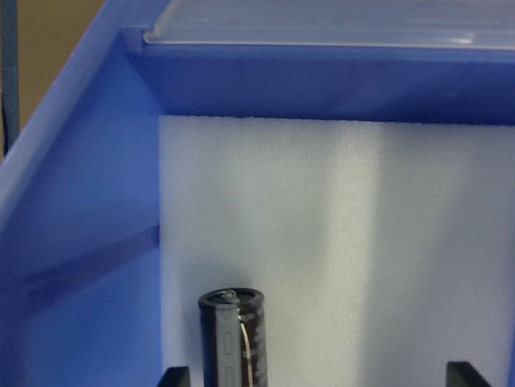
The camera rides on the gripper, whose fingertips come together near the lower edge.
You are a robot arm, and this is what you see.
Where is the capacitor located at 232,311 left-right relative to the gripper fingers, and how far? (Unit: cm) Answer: The off-center distance of the capacitor located at 232,311 from the gripper centerline is 3.7cm left.
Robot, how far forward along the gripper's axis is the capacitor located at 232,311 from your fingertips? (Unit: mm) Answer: The capacitor located at 232,311 lies ahead of the gripper tips, along the gripper axis, by 40mm.
